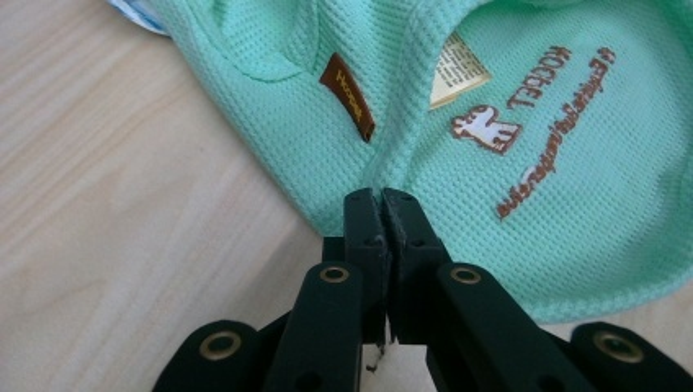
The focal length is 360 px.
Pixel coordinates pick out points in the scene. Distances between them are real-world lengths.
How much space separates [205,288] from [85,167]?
0.199 ft

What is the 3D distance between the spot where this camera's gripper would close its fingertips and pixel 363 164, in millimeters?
18

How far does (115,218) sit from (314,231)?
0.068 m

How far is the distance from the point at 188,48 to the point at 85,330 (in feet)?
0.308

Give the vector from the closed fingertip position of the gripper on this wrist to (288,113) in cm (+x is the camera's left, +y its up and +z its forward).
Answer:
(2.9, 3.4, 0.2)

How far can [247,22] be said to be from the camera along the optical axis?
0.125 meters

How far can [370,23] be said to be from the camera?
0.120m

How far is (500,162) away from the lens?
114mm

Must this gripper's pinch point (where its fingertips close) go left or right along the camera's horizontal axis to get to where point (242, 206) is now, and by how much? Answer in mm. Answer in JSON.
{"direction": "left", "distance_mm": 45}

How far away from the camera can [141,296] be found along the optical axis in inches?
4.36

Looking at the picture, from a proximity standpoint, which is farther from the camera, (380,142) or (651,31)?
(651,31)

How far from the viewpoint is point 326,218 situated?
102 millimetres

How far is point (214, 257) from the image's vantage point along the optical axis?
11.6 centimetres

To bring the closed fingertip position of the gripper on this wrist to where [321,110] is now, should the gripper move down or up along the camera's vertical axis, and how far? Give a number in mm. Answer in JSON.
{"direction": "up", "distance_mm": 36}

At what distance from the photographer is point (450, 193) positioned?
10.7 cm

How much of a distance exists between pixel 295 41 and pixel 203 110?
4.2cm

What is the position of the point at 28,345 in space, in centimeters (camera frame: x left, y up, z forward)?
(9.4, -4.4, 10.4)

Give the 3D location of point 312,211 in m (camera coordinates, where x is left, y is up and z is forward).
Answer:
(0.010, -0.005, 0.105)

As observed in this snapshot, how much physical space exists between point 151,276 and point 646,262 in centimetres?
15.5

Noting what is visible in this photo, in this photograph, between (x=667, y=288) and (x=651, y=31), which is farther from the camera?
(x=651, y=31)

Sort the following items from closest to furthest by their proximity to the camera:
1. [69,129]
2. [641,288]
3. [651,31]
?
[641,288], [69,129], [651,31]

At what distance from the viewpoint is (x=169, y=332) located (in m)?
0.108

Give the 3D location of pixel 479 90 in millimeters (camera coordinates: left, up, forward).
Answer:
(-49, 39, 131)

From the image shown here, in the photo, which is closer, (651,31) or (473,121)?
(473,121)

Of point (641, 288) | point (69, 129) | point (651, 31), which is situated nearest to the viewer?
point (641, 288)

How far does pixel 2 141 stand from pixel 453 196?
0.154 m

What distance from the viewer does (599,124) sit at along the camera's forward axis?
12.9cm
